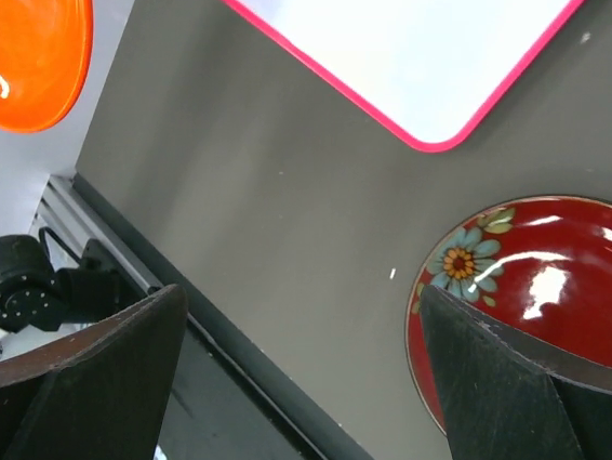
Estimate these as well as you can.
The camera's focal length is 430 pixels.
Estimate the distance from the camera to pixel x=39, y=299. No need to be exact. Tell me briefly.
Answer:
Roughly 16 inches from the viewpoint.
Is the gap between the camera and the pink-framed whiteboard near x=422, y=38 smaller than 20 inches?
Answer:
Yes
Please determine how far apart the dark red flowered plate near x=557, y=281 and pixel x=543, y=108 are. No need to be exact. Tell me briefly.
Answer:
4 inches
How far away from the viewer does the dark red flowered plate near x=557, y=281 sit? No need to be exact. Tell me briefly.
Answer:
Roughly 9 inches.
